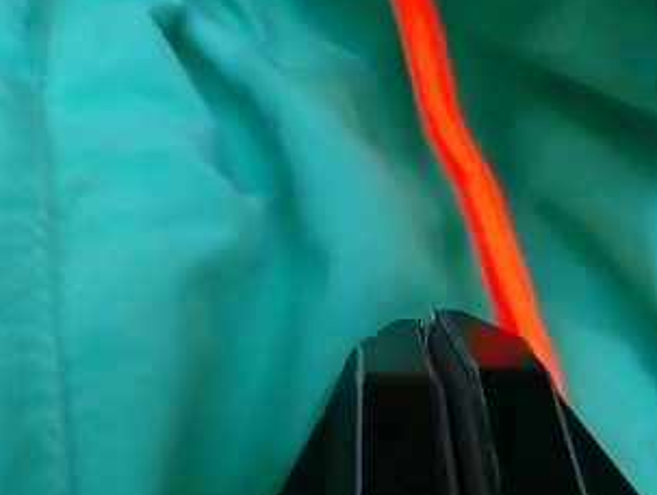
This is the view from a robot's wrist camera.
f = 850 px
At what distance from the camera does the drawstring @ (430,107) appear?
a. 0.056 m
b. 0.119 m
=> b.
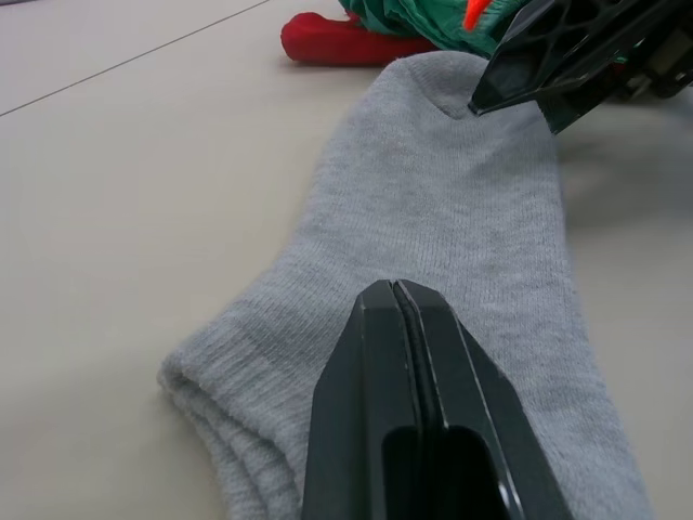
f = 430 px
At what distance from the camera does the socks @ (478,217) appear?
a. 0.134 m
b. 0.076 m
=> a.
